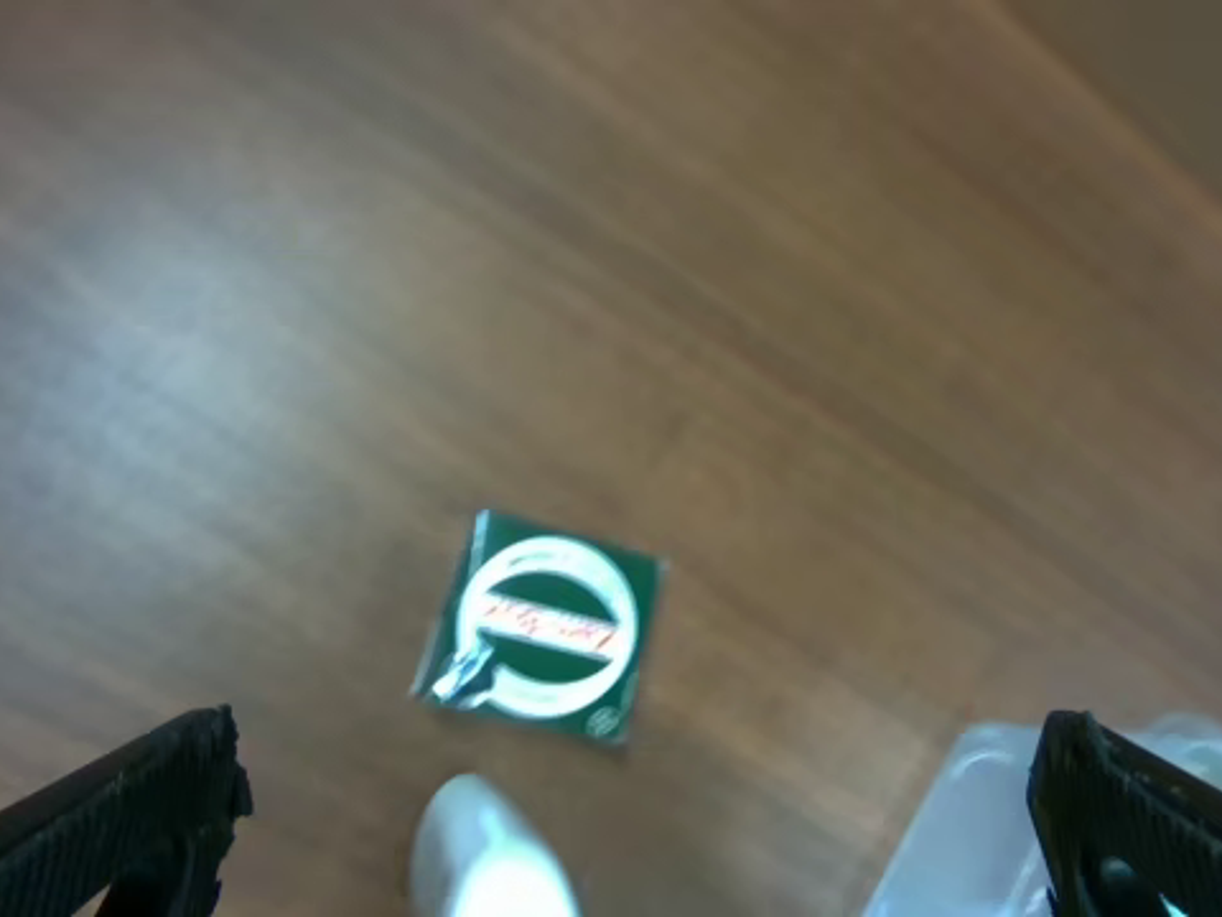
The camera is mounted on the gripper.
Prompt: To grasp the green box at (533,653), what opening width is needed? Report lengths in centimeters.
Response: 6.4cm

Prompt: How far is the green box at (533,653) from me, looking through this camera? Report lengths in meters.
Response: 0.258m

